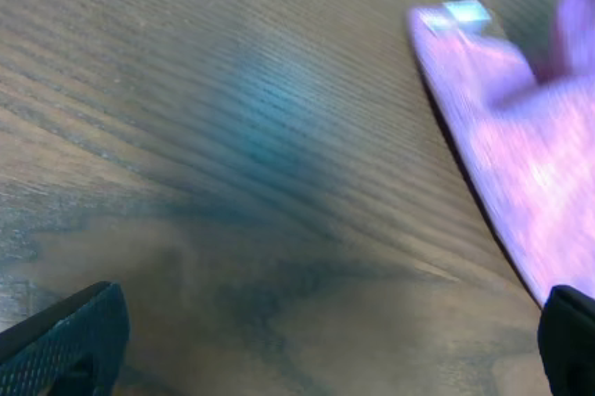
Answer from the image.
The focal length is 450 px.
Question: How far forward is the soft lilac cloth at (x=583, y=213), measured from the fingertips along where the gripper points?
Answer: The soft lilac cloth at (x=583, y=213) is 15.0 cm ahead.

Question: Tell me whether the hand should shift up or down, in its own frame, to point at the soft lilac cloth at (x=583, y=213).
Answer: To aim directly at the soft lilac cloth at (x=583, y=213), the end effector must shift, in its own frame, down.

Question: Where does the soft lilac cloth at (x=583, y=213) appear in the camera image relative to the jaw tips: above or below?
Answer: In the camera image, the soft lilac cloth at (x=583, y=213) is above the jaw tips.

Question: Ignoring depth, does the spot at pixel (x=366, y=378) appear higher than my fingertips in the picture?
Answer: No.

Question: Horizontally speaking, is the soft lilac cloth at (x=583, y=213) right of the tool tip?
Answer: Yes

